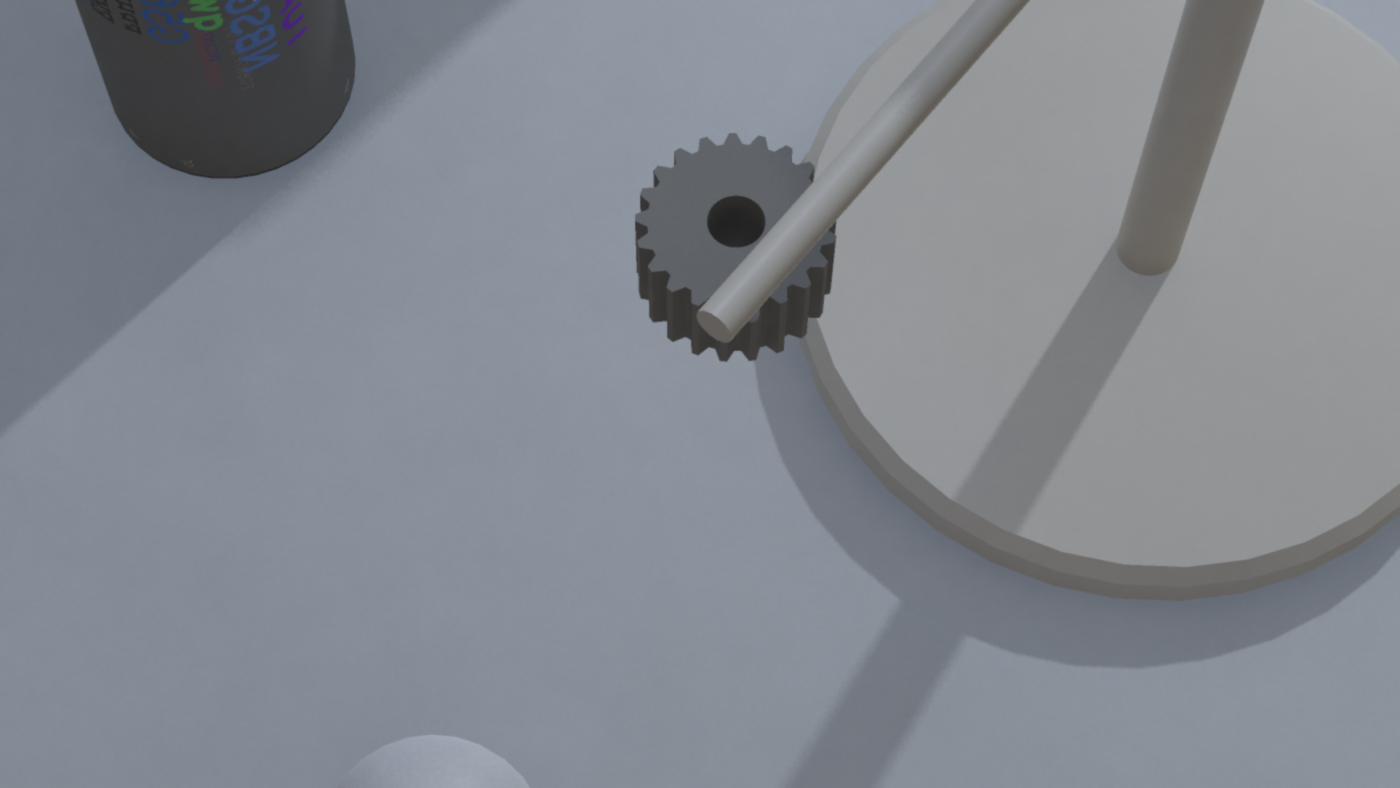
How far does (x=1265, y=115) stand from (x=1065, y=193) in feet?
0.154

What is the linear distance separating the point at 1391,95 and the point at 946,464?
0.129 m

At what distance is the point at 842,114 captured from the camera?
0.615 metres

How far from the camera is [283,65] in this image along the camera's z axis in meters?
0.589

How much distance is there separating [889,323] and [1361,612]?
11.0 centimetres

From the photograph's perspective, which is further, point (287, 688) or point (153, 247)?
point (153, 247)

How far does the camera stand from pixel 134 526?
0.591 metres

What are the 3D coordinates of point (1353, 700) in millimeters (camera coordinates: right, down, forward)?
(129, 60, 577)

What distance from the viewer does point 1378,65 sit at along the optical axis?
0.621 m

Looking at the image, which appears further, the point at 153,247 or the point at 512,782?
the point at 153,247

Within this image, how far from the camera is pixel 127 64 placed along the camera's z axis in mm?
584

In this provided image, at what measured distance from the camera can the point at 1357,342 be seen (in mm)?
594

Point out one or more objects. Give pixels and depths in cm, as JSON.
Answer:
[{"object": "gear", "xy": [717, 236], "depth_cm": 38.8}]

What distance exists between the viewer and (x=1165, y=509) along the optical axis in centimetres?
57.9

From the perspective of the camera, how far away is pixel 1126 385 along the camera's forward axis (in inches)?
23.23

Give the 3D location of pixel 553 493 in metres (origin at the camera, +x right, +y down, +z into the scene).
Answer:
(-0.030, 0.020, 0.595)

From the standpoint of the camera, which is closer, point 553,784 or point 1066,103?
point 553,784

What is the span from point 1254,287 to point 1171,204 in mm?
38
